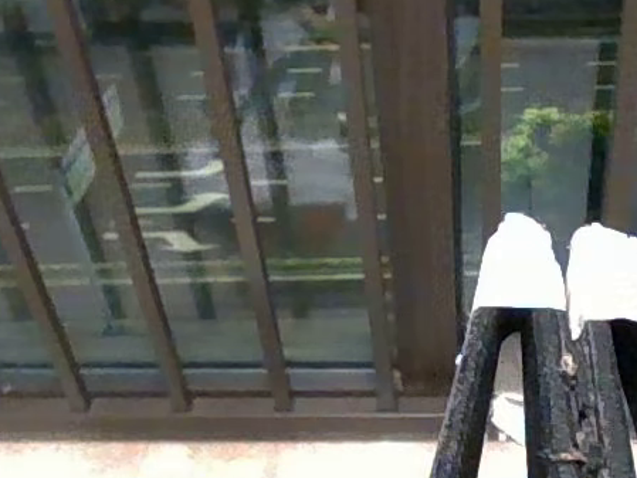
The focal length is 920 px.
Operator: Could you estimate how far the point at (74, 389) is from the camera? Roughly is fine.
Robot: About 122 cm from the camera.
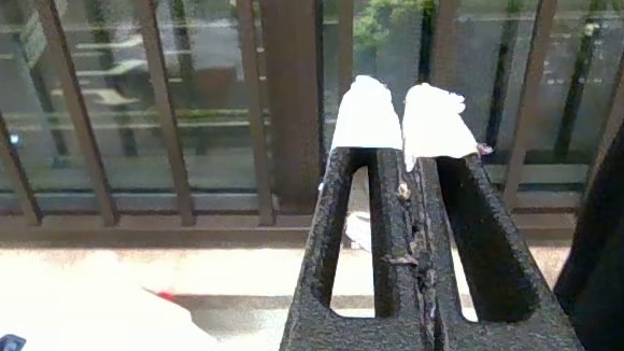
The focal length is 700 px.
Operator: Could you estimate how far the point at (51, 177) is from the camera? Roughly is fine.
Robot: About 116 cm from the camera.
